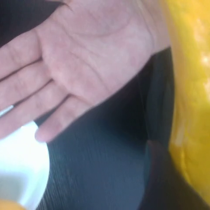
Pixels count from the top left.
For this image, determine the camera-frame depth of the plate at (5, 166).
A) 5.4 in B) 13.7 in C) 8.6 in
B
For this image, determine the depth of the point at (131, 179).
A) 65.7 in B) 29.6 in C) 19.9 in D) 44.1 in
C
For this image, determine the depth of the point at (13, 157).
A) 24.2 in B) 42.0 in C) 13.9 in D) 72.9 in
C
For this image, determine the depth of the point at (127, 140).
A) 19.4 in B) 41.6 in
A
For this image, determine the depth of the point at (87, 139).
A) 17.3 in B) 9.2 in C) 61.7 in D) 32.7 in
A
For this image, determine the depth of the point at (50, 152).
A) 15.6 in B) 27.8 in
A
